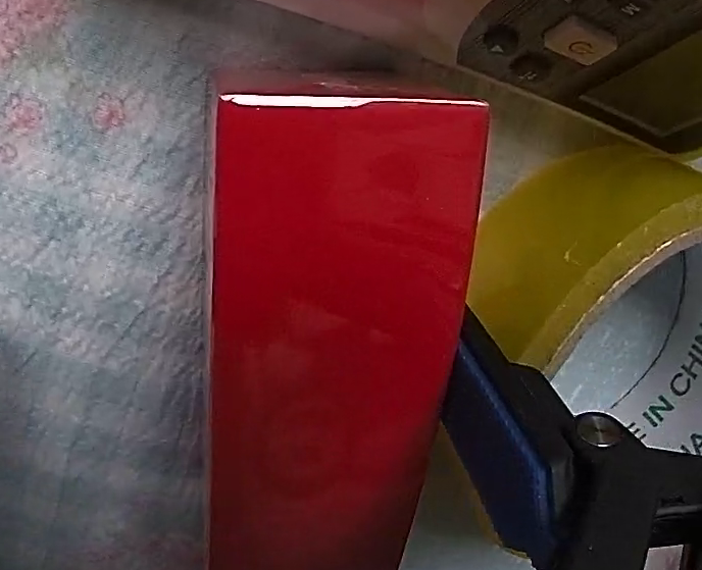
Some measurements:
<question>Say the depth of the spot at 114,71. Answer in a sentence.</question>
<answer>The spot at 114,71 is at a depth of 104 mm.</answer>
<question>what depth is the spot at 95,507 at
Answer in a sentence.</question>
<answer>From where the picture was taken, the spot at 95,507 is about 140 mm away.</answer>
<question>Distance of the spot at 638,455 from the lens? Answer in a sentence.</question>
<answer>The depth of the spot at 638,455 is 80 mm.</answer>
